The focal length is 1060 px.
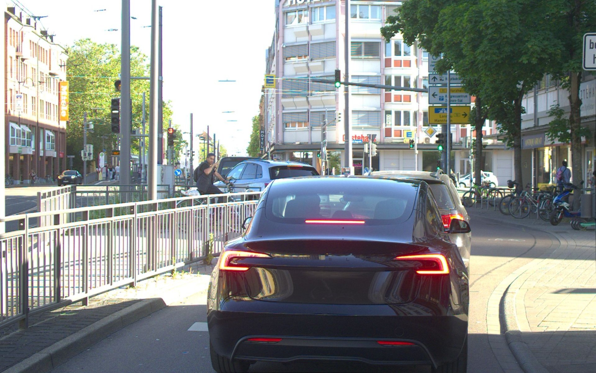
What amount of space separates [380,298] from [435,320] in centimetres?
40

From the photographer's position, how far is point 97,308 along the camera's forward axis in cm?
1035

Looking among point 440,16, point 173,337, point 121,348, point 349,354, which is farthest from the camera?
point 440,16

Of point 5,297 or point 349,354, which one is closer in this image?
point 349,354

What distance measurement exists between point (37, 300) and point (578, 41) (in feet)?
73.6

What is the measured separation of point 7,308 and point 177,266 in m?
4.74

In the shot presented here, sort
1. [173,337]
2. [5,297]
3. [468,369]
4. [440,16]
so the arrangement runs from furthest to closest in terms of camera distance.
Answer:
[440,16]
[173,337]
[5,297]
[468,369]

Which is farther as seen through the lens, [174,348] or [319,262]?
[174,348]

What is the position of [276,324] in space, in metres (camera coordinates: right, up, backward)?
(-0.13, -0.91, -6.87)

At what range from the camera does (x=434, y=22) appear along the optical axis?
37.3 metres

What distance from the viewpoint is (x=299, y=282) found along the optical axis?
6877 millimetres

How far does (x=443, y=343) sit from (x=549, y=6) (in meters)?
23.3

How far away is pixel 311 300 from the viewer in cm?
688

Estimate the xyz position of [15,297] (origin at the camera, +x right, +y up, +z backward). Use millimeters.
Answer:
(-2245, -910, -8521)

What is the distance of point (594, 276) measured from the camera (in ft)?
48.4

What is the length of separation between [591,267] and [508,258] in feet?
5.73

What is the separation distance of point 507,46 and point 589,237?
21.3 ft

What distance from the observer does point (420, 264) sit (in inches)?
273

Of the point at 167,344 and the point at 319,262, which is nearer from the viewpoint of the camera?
the point at 319,262

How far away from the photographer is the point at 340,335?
6.80 meters

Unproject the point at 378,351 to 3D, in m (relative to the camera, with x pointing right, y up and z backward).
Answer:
(0.53, -1.07, -6.78)

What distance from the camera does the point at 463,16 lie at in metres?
30.2

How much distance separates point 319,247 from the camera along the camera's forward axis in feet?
22.5
